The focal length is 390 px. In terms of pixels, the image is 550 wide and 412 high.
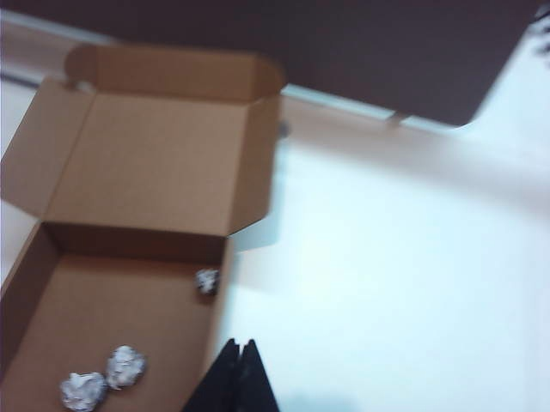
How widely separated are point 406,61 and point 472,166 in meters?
0.183

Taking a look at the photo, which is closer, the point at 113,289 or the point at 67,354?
the point at 67,354

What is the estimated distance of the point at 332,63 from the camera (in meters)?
0.553

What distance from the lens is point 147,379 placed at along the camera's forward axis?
0.378 meters

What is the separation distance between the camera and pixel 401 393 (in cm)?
39.0

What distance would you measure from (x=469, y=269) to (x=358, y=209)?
0.490ft

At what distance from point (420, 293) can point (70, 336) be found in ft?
1.241

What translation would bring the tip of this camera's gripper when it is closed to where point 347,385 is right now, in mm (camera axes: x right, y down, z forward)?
(76, 143, 294)

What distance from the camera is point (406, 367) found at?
0.404 meters

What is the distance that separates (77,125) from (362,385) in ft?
1.406

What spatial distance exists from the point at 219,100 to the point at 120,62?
0.412ft

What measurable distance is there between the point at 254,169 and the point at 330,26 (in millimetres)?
228

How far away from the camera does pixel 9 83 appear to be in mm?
600

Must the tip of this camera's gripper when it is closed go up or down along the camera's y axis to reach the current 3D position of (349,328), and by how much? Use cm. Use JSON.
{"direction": "down", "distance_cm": 9.6}

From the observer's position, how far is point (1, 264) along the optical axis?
43.4 centimetres

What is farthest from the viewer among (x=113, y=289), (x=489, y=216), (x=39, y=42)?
(x=39, y=42)

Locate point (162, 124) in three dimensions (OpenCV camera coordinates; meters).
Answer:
(-0.142, -0.098, 0.475)

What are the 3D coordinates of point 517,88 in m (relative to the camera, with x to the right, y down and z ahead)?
(0.414, -0.202, 0.683)

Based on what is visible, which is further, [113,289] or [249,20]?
[249,20]

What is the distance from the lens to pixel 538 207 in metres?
0.537

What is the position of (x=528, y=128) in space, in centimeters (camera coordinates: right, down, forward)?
(39.6, -12.2, 62.6)

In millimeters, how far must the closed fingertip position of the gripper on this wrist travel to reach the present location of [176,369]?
329

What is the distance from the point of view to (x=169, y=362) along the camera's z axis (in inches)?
15.30

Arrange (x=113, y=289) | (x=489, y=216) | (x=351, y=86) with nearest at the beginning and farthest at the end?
(x=113, y=289)
(x=489, y=216)
(x=351, y=86)

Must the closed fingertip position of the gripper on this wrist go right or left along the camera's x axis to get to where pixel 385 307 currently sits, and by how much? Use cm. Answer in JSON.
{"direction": "right", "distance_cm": 12.7}

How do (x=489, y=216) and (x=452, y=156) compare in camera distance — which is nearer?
(x=489, y=216)

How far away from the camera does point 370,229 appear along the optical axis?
497 millimetres
